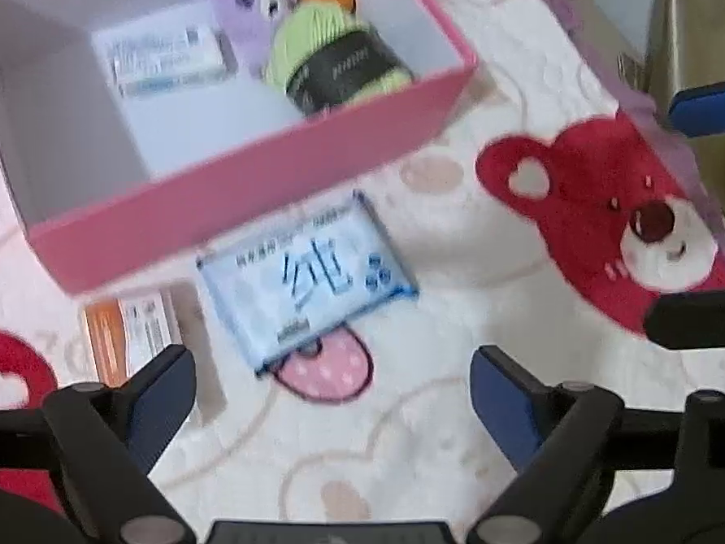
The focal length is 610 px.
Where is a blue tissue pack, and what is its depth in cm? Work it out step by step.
Position in the image: (310, 279)
Endpoints: (220, 324), (387, 233)
Span in pixels = √((387 - 220)² + (324 - 233)²) = 190 px
Real span ≈ 12.6 cm
Distance from the camera = focal length · real span / span in pixels = 610 · 12.6 / 190 = 40.5 cm
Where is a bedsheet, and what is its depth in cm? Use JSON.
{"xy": [566, 169], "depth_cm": 47.8}
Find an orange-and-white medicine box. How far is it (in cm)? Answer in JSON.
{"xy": [143, 336], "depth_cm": 35.1}
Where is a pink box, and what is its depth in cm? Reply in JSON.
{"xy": [240, 193], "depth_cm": 36.3}
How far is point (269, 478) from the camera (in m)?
0.353
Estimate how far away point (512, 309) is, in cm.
42.1
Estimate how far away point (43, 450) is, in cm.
8.5
